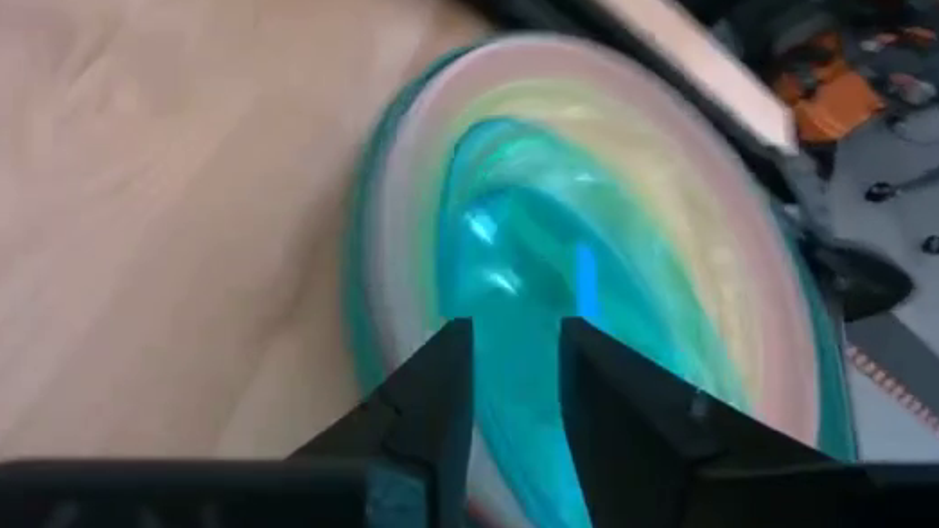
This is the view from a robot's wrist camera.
1. Is the closest approach of the TCP's axis to the translucent blue plate at column 508, row 236 within 30 mm?
a. Yes
b. No
a
2. How much further along its pointing direction must the tool tip go to reach the level of the translucent blue plate at column 508, row 236?
a. 42 mm
b. 87 mm
c. 180 mm
b
